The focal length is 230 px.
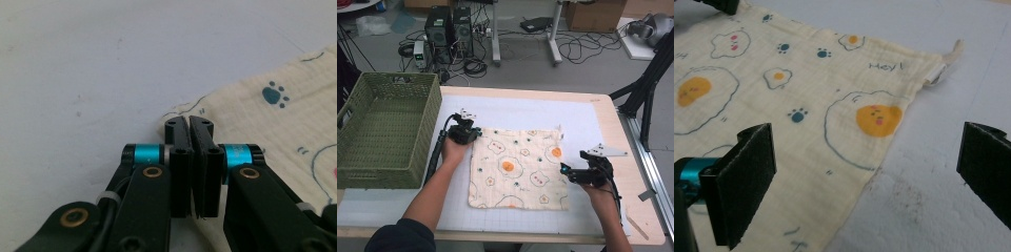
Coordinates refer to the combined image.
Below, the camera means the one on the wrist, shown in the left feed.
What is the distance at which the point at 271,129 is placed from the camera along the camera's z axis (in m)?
0.12

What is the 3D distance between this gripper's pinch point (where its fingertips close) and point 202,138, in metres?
0.03

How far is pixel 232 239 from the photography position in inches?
2.89

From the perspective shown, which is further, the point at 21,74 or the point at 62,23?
the point at 62,23

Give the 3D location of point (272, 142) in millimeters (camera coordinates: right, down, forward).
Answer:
(54, 9, 120)

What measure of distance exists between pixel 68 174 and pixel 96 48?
87 millimetres

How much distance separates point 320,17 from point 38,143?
218mm

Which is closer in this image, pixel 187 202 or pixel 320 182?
pixel 187 202

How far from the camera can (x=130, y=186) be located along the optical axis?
6.4cm

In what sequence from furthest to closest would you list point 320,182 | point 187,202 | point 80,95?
point 80,95 → point 320,182 → point 187,202

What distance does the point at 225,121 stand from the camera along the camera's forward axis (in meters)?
0.12

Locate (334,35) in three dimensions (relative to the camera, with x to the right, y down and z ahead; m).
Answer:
(0.122, -0.067, 0.169)

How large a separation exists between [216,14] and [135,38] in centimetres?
6.7

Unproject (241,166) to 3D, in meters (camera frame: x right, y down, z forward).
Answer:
(0.024, 0.013, 0.074)

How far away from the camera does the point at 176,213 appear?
0.264ft

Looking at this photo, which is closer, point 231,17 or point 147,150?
point 147,150

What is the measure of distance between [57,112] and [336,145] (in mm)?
150

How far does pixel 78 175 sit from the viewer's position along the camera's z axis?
10.6 cm

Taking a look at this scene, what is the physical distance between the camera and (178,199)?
0.08 meters

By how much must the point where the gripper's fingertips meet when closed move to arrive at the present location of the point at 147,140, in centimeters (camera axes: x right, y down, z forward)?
(-1.9, 0.0, 0.4)

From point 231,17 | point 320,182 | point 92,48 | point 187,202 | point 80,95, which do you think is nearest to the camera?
point 187,202

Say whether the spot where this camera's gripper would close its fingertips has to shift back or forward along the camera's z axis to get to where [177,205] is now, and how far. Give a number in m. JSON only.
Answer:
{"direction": "back", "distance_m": 0.035}

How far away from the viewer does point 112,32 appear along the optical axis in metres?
0.16

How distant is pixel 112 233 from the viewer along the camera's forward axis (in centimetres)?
4.9

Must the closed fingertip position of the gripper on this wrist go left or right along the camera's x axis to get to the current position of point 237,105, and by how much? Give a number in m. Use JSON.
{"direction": "right", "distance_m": 0.032}

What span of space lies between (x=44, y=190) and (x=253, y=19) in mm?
179

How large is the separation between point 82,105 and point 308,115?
127 millimetres
